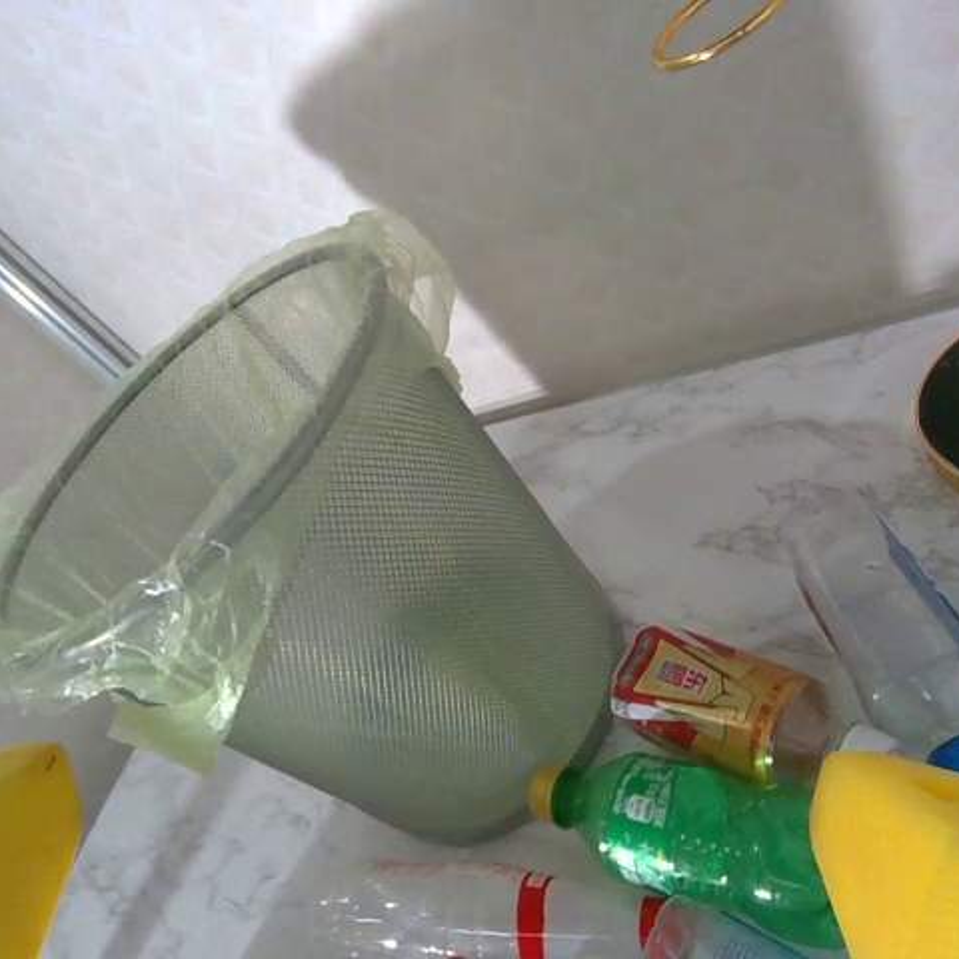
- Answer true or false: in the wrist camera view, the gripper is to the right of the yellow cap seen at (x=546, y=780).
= false
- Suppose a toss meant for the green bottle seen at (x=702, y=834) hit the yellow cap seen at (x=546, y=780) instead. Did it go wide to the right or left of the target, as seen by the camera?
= left
